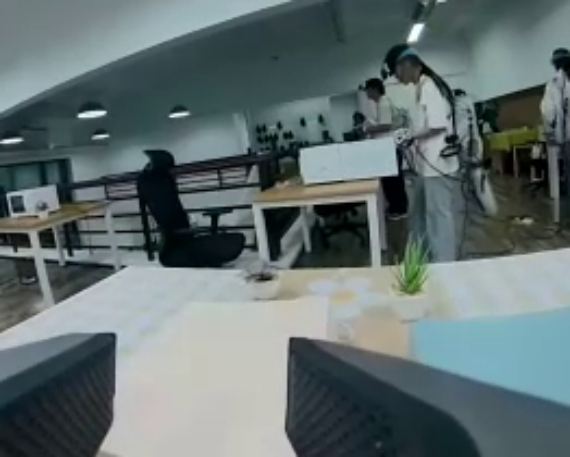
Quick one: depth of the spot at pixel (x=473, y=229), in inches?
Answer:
125.7
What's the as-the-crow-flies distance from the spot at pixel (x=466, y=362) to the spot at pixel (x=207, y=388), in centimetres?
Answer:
26.5
